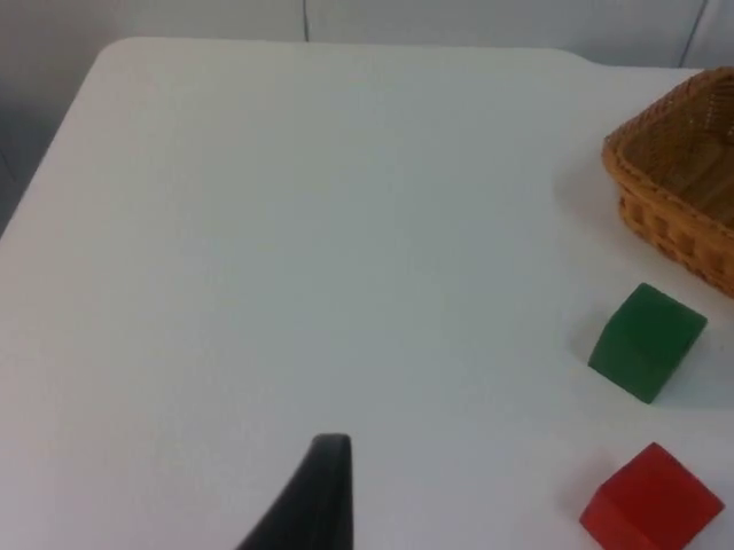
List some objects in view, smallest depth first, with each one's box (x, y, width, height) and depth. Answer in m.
red cube: [580, 443, 145, 107], 0.381 m
green cube: [588, 284, 118, 119], 0.448 m
brown wicker basket: [603, 68, 131, 229], 0.604 m

